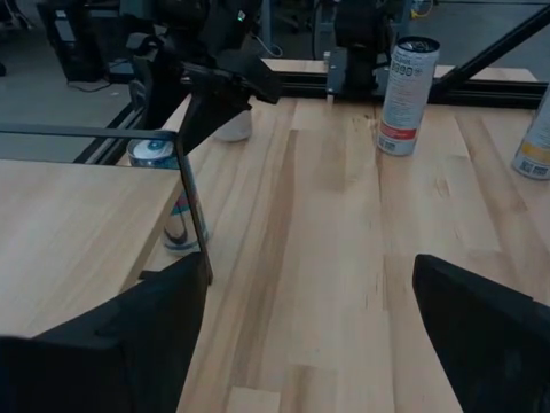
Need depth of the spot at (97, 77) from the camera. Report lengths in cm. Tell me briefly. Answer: Around 293.4cm.
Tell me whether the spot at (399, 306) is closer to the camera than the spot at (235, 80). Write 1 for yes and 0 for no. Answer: 0
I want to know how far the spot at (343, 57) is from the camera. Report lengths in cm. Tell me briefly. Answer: It's about 73.6cm away.
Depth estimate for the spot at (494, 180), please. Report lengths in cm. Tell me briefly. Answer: 50.4cm, roughly.
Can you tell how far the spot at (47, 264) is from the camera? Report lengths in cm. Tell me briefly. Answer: Somewhere near 23.0cm.
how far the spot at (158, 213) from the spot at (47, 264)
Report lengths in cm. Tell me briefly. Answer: It comes to 7.3cm.
